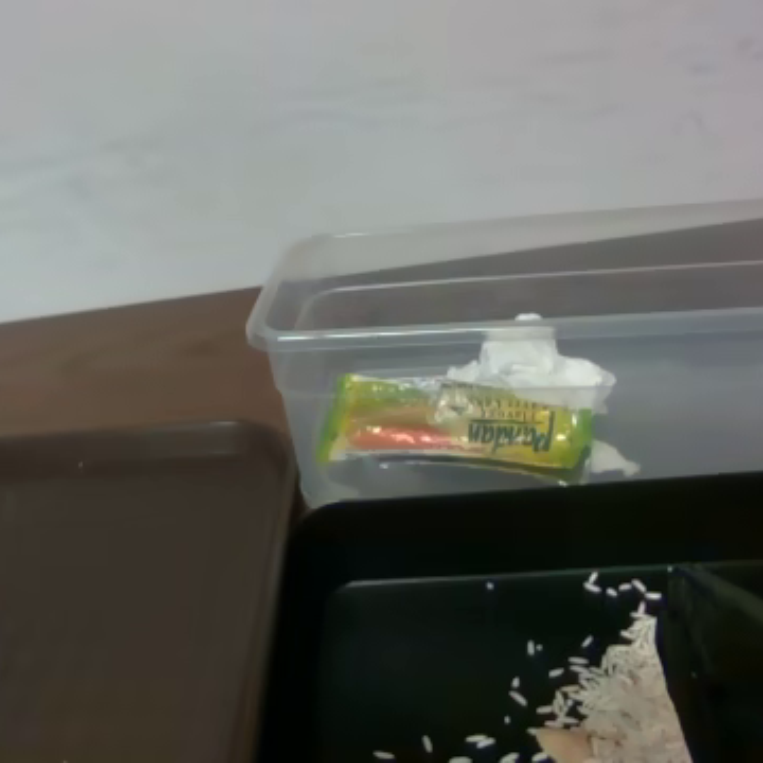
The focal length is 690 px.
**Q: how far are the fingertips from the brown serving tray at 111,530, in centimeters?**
30.3 cm

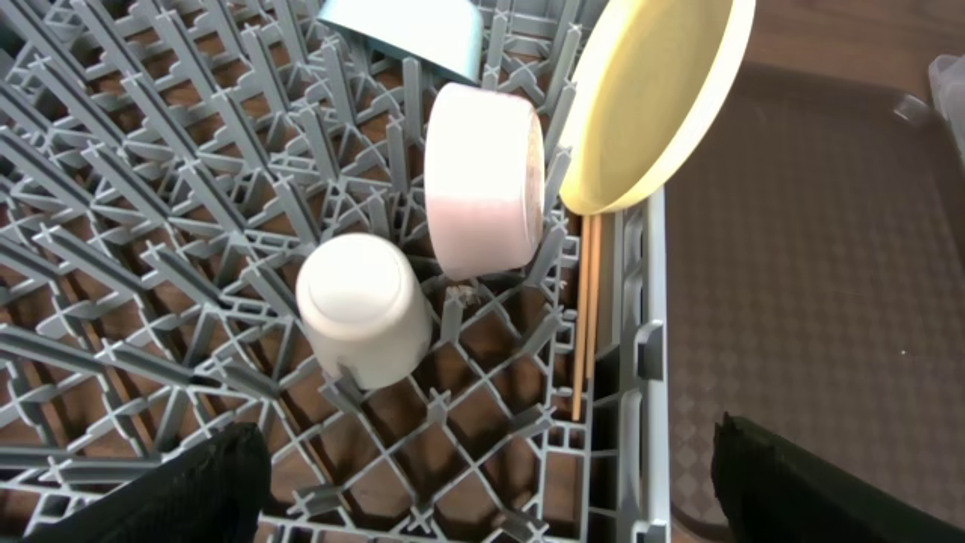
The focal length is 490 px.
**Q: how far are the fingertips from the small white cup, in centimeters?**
14.7 cm

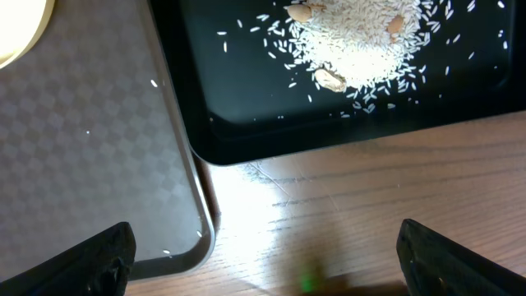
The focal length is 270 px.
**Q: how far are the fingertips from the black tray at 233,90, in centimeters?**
15.5 cm

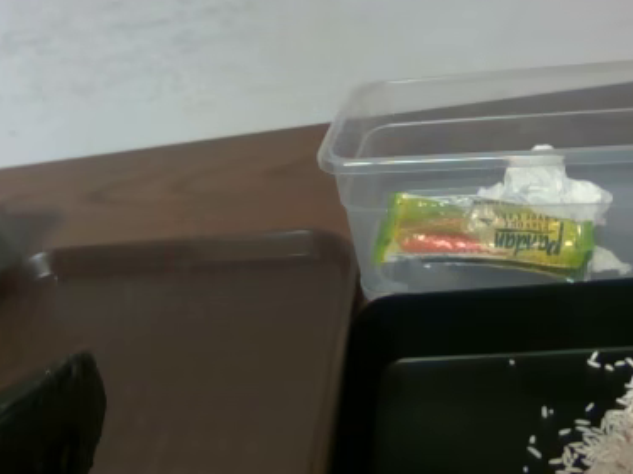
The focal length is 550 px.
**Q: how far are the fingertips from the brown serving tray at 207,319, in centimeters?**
30.4 cm

